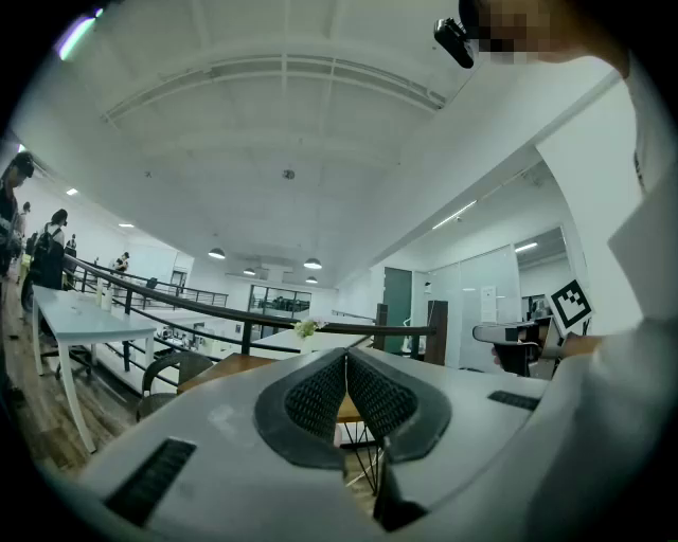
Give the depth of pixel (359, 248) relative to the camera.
13.7 ft.

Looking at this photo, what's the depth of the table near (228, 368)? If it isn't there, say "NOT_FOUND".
2.2 ft.

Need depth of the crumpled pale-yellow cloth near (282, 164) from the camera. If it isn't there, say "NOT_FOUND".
NOT_FOUND

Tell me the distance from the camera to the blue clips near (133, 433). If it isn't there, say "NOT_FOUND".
NOT_FOUND

